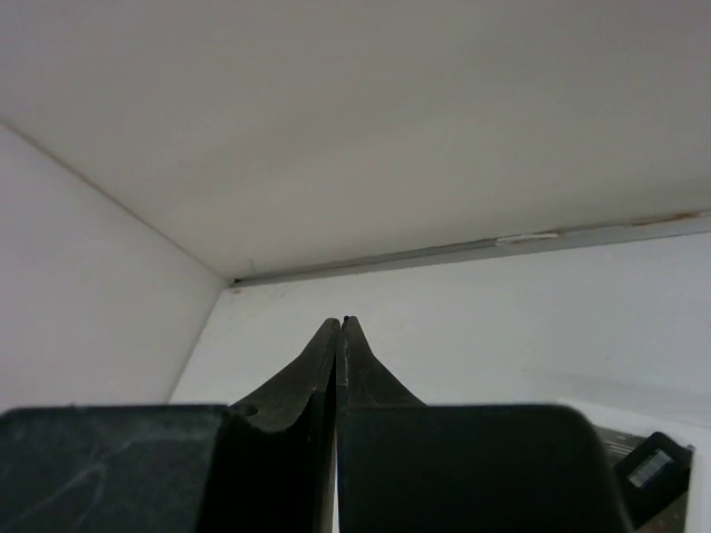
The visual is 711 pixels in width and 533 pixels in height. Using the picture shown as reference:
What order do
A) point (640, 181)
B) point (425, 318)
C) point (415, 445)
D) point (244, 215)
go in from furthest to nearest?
point (244, 215)
point (425, 318)
point (640, 181)
point (415, 445)

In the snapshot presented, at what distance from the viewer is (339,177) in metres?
0.615

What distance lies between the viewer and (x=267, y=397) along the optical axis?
0.269 feet

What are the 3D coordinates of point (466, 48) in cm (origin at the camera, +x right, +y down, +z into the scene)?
(10.5, -20.6, 41.4)

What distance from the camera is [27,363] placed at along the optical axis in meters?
0.667

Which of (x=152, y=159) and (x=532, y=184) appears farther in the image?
(x=152, y=159)

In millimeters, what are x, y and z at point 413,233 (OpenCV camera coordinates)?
(89, -52, 681)

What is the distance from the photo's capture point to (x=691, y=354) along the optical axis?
0.412 m

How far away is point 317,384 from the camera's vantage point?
0.088 meters

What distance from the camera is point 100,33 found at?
19.60 inches

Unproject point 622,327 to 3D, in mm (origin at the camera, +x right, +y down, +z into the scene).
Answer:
(283, 65, 459)

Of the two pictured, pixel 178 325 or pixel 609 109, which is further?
pixel 178 325

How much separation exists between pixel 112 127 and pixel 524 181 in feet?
1.889

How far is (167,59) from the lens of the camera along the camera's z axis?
19.91 inches

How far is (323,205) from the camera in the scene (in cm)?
67.3

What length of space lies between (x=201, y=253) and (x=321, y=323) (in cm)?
33.5

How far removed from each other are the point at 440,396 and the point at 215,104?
45.5cm

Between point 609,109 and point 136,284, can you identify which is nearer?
point 609,109

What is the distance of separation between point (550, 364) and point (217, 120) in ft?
1.649

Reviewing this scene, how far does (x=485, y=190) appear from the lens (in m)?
0.566

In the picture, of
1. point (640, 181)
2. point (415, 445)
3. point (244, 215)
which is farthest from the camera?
point (244, 215)

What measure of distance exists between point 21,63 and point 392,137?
19.14 inches

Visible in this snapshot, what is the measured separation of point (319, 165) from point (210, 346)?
457mm
